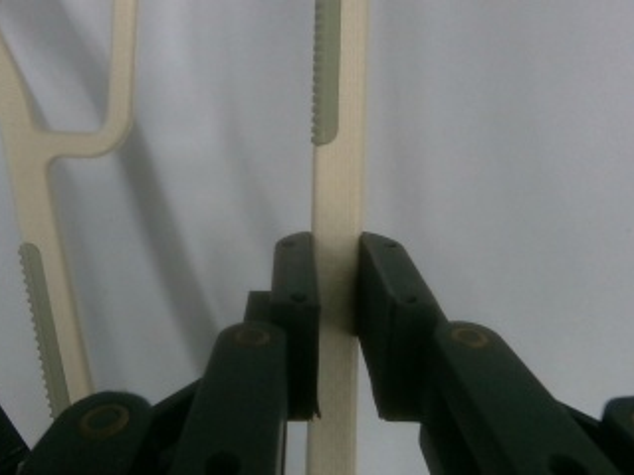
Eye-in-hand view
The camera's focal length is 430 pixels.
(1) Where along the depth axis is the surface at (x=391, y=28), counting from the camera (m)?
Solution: I'd estimate 0.149 m.
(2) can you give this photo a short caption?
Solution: gripper closing on a pale strip
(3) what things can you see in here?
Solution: there's a dark two-fingered gripper, a pale upright strip with a toothed greenish edge, another pale piece with a forked end, and a whitish backdrop.
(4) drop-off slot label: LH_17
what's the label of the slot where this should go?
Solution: the slot label is LH_17.
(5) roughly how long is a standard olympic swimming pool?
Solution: an olympic pool is 50 metres long.
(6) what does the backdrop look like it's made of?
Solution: it looks like a soft, whitish fabric with gentle folds.
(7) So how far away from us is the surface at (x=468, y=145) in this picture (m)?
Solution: 0.163 m.
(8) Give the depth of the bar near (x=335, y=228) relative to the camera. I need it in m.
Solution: Roughly 0.091 m from the viewpoint.
